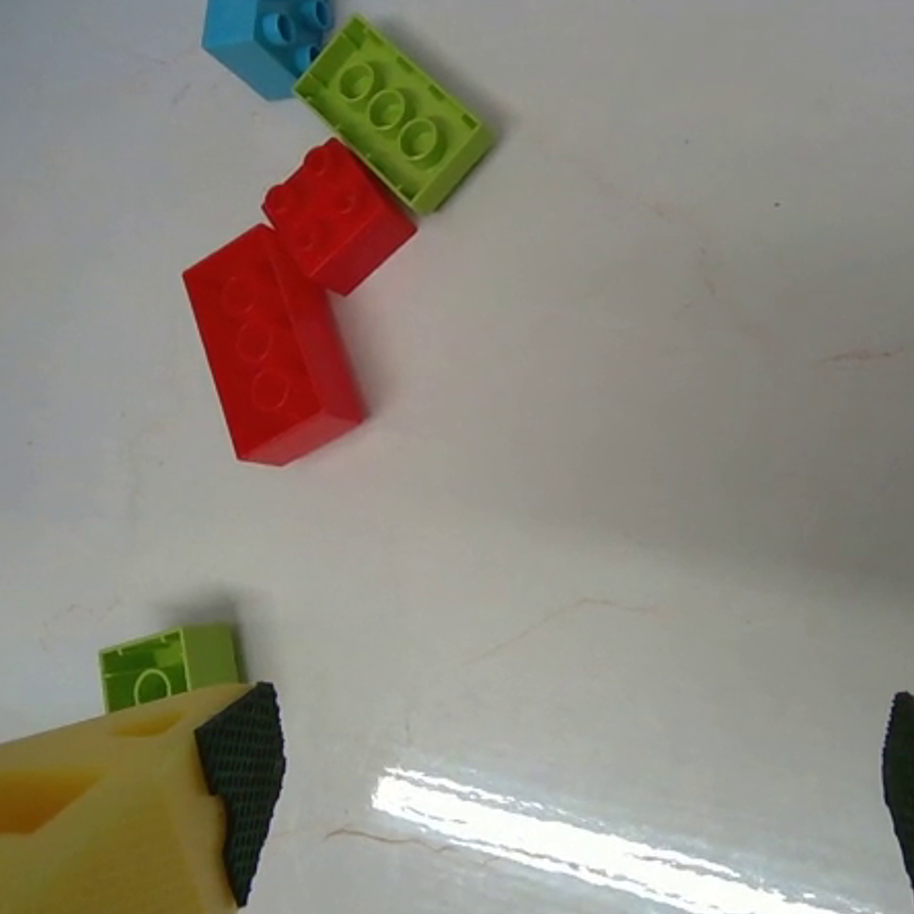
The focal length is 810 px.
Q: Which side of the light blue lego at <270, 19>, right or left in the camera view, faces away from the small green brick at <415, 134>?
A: left
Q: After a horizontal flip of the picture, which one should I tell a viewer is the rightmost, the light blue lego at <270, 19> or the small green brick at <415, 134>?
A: the light blue lego
